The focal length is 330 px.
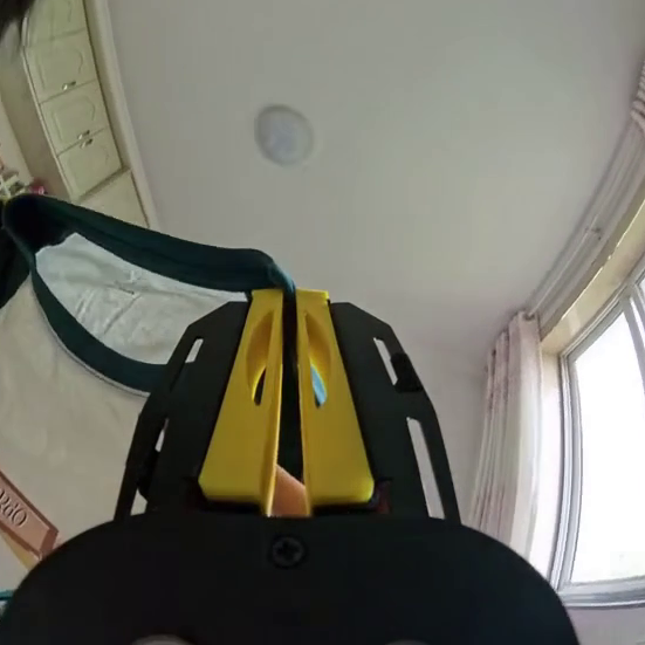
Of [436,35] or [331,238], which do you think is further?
[331,238]

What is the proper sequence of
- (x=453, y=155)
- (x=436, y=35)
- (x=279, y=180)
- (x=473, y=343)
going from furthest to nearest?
(x=473, y=343)
(x=279, y=180)
(x=453, y=155)
(x=436, y=35)

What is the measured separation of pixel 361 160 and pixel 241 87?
128.1cm

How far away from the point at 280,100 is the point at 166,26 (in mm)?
1381

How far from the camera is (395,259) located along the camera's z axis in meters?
3.424

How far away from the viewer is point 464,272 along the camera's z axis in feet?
10.733

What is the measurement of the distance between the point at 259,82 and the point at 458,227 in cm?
223.9

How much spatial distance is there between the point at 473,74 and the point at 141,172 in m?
3.782

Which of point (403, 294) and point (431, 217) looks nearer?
point (431, 217)

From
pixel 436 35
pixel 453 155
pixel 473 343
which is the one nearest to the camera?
pixel 436 35

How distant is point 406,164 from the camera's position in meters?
2.605

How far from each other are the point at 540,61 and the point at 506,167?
921 millimetres

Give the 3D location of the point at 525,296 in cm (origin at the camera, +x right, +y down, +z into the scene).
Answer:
(222.1, -24.6, 325.9)

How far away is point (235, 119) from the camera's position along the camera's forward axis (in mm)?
2688

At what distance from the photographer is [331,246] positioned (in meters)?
3.545

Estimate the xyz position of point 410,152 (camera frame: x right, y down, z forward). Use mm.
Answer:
(769, -1408, 2518)

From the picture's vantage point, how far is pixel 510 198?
99.71 inches

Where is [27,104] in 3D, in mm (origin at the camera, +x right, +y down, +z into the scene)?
(-2993, -2213, 2023)

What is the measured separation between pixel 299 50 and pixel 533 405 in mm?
3806

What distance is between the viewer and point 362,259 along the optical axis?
139.74 inches

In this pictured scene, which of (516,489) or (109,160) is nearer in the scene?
(516,489)

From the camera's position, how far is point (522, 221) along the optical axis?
2.650 m

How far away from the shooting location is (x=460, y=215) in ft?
9.261
